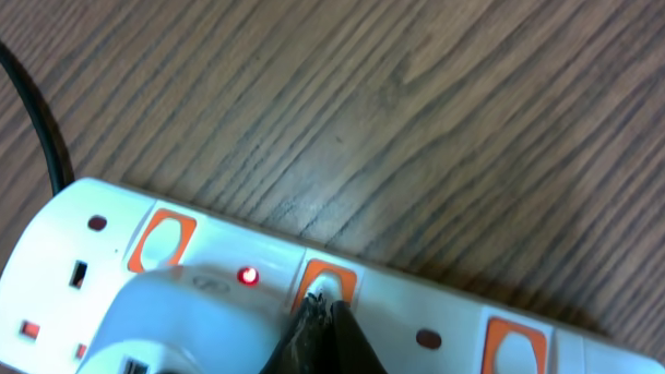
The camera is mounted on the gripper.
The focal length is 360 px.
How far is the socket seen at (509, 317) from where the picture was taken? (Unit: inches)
Approximately 4.0 inches.
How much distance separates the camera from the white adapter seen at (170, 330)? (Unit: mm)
Approximately 74 millimeters.
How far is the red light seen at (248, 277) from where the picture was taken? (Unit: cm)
Approximately 10.8 centimeters.
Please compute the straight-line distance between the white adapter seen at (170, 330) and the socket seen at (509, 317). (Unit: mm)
Approximately 90 millimeters.
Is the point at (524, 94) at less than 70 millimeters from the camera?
No.
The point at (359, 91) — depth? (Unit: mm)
Approximately 137 millimeters.
